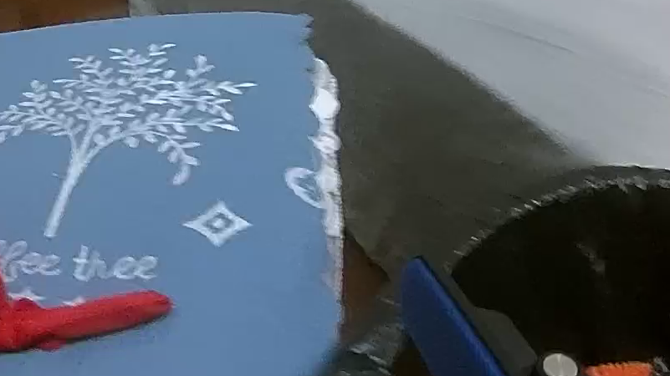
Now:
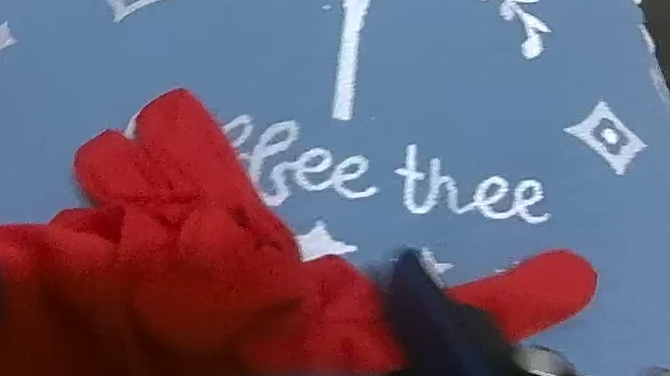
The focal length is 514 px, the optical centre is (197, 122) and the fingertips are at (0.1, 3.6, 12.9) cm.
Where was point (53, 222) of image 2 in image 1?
out of view
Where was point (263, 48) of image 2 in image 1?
[19, 203]
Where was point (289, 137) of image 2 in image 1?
[21, 248]
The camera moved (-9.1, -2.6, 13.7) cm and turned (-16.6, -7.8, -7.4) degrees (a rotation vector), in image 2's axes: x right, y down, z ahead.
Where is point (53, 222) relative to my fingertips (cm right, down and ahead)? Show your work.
Match in image 1: out of view, so can't triangulate
Estimated depth ~ 13.6 cm
Right of the camera ~ -4.0 cm
Down from the camera ~ 2.8 cm
Offset = (right, down, depth) - fingertips = (-4.0, 2.8, 13.6) - (0.1, 3.6, 12.9) = (-4.1, -0.8, 0.7) cm
Between the fingers? maybe
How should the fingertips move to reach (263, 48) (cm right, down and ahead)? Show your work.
Match in image 1: (19, 203)
Lens distortion: too large to triangulate
Estimated depth ~ 18.0 cm
Right of the camera = (x - centre x) * depth / focal length = (263 - 197) * 18.0 / 514 = 2.3 cm
Down from the camera = (y - centre y) * depth / focal length = (48 - 122) * 18.0 / 514 = -2.6 cm
Offset = (right, down, depth) - fingertips = (2.3, -2.6, 18.0) - (0.1, 3.6, 12.9) = (2.2, -6.2, 5.1) cm
Between the fingers? no
